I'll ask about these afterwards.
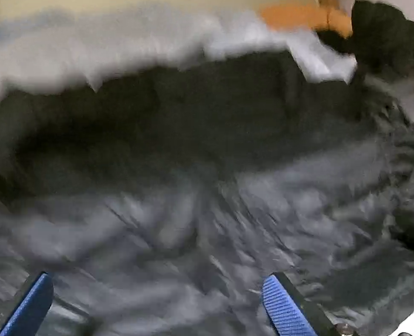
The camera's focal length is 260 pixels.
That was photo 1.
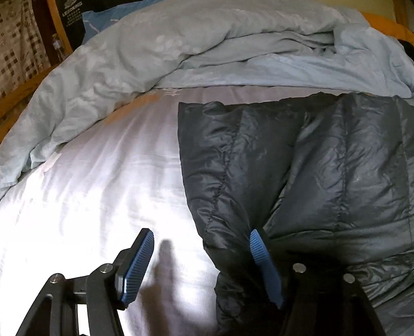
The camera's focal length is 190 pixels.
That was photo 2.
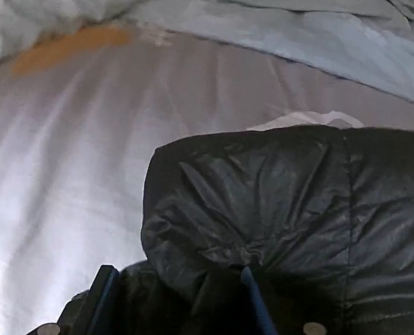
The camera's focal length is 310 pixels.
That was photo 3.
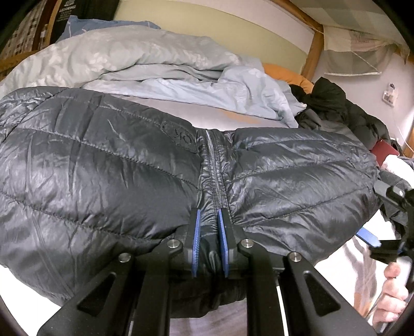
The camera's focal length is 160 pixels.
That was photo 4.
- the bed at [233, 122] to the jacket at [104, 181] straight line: 36.1 centimetres
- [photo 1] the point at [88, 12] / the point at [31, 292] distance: 99.2 centimetres
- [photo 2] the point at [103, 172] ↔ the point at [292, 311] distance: 23.6 centimetres
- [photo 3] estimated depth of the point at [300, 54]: 31.1 centimetres
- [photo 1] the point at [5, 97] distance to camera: 33.9 centimetres
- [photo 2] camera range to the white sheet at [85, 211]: 16.5 centimetres
